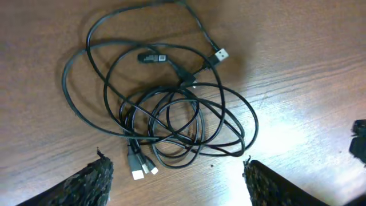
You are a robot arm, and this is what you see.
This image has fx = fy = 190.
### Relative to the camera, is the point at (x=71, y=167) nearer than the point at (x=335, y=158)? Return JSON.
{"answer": true}

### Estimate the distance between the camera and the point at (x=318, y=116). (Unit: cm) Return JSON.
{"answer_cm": 33.5}

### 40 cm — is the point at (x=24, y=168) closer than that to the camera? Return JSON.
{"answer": true}

